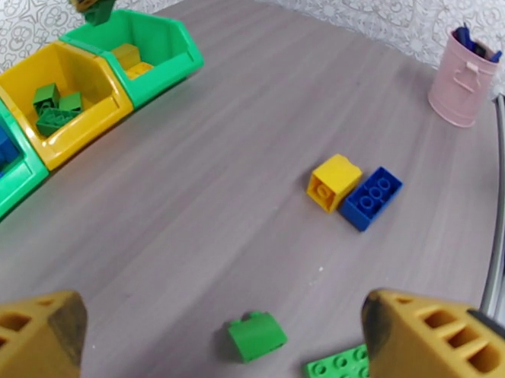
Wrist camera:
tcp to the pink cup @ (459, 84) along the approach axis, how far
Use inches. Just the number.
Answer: 10.6
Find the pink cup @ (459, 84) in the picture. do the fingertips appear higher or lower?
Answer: lower
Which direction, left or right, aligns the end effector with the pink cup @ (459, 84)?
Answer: right
